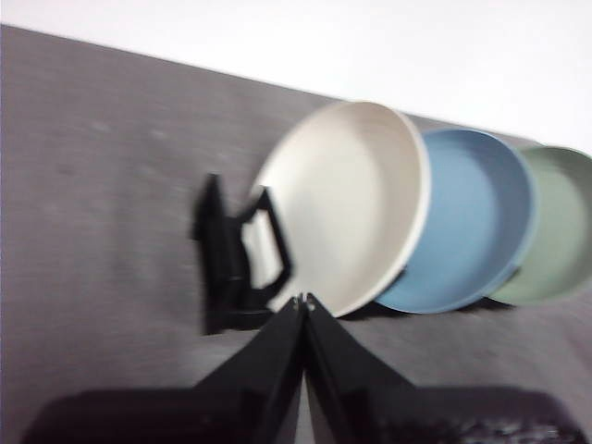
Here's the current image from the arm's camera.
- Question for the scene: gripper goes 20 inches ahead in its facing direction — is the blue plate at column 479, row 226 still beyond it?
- Nope.
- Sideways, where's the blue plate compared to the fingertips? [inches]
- Right: 6.8 inches.
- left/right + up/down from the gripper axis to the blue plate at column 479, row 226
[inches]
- Right: 6.8 inches and down: 3.0 inches.
